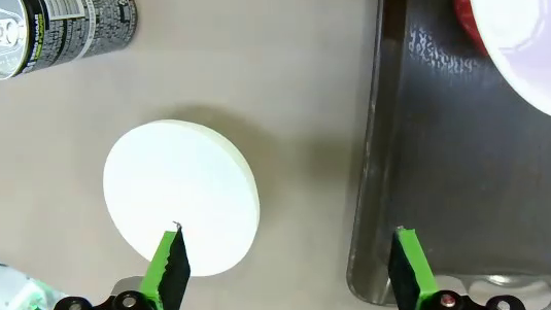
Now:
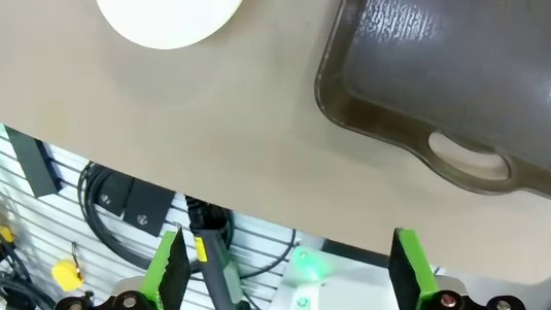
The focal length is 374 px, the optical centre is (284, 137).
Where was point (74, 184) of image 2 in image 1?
out of view
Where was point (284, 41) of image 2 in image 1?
[312, 232]
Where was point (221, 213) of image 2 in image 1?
out of view
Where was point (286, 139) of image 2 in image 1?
[333, 307]
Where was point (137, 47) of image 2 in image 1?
hidden
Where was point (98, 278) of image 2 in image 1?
out of view
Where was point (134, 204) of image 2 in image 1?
out of view
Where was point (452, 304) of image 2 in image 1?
on the gripper
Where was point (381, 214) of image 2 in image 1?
out of view
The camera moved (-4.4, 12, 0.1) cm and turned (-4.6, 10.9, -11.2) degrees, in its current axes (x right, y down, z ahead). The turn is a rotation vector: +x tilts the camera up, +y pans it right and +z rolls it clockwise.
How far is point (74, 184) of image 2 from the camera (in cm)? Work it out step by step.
Same point in image 1: out of view, so can't triangulate
Depth: about 52.0 cm
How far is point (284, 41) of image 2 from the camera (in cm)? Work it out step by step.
Same point in image 1: (312, 232)
Lens distortion: small
With the camera's turn undone = (312, 232) rotated by (4.6, -10.9, 11.2) degrees = (225, 198)
Shift in y = 198 - 41 = 157 px
Pixels from centre = 198 - 137 = 61 px
Depth = (focal length * move down - pixels from centre * move ahead) / shift = (374 * 12 - 61 * 0.1) / 157 = (4488 - 6.1) / 157 = 4481.9 / 157 = 28.5 cm
